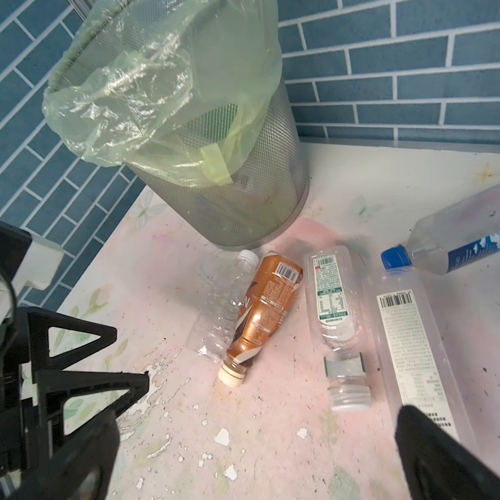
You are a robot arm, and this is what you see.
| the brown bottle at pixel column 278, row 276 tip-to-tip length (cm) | 17 |
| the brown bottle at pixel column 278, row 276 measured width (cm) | 5 |
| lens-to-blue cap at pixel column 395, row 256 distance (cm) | 32 |
